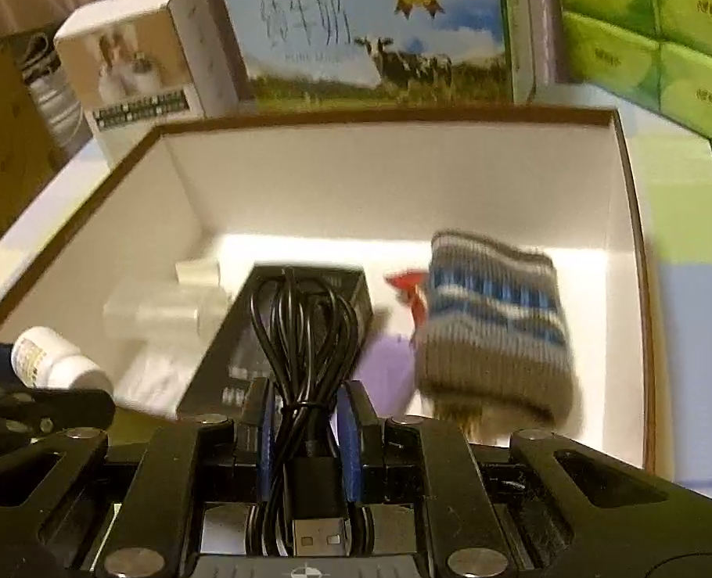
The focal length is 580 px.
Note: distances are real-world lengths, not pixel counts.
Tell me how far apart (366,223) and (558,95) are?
0.283 m

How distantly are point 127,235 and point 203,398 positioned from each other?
15.3 cm

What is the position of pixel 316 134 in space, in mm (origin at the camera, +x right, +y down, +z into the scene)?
(-26, -105, 389)

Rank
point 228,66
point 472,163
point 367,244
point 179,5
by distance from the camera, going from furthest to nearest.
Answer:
point 228,66 → point 179,5 → point 367,244 → point 472,163

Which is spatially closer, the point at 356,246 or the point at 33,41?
the point at 356,246

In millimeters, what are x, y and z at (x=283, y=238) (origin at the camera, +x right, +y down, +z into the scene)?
(-58, -40, 469)

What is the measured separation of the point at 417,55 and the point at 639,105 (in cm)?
23.8

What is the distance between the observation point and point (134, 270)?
0.411 metres

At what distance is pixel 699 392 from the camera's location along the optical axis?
299 millimetres

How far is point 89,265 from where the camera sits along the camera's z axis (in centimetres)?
36.3

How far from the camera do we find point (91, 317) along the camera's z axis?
1.211ft

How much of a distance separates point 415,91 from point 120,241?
0.285m

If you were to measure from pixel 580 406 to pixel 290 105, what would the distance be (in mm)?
407

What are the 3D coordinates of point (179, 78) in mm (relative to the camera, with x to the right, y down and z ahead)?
(-169, -203, 520)

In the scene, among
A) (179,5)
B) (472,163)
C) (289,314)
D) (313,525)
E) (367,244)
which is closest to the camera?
(313,525)

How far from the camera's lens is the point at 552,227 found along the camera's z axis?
1.275 feet

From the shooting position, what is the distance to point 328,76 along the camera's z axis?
524 mm

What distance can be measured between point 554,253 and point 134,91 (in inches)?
16.44

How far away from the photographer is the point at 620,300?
29.5 centimetres

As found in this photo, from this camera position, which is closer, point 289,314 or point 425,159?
point 289,314

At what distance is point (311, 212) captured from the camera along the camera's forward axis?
44.1 centimetres

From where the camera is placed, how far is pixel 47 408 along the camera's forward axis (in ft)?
0.524

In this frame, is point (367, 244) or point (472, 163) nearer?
point (472, 163)
